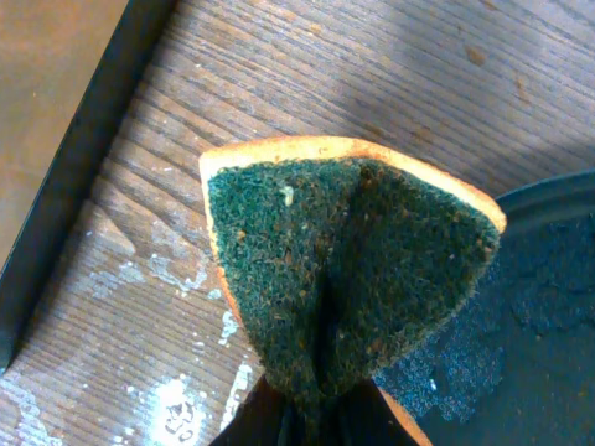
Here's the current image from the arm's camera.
Q: what is distance of the spot at x=107, y=247 to the camera
A: 195 millimetres
Q: Roughly how far is the spot at x=107, y=247 from the spot at x=72, y=341 in the actual scene?
A: 47 millimetres
Q: Give the depth of the spot at x=569, y=263 relative to the camera.
A: 186 millimetres
Q: What's the range from the camera to the spot at x=163, y=29?
A: 199 millimetres
